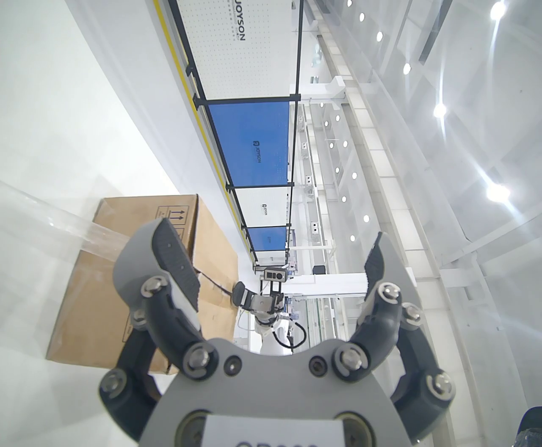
The blue panel located at (256, 150) and pixel (351, 73) sit about 21.9 ft from each other.
Between the blue panel located at (256, 150) and pixel (462, 79), the object deeper in the scene is pixel (462, 79).
Of pixel (487, 90) and the white perforated panel located at (237, 29), the shallower in depth is the white perforated panel located at (237, 29).
Comparing pixel (381, 431) and pixel (96, 418), the smaller distance from the camera belongs to pixel (381, 431).
The camera sees pixel (202, 160) at a depth of 8.0 ft.
Between pixel (487, 90) and the white perforated panel located at (237, 29), the distance is 14.9 ft.
Measured from the camera, pixel (156, 237) is 0.3 ft away.
The vector from pixel (202, 160) to pixel (462, 79) has a length of 17.3 ft.
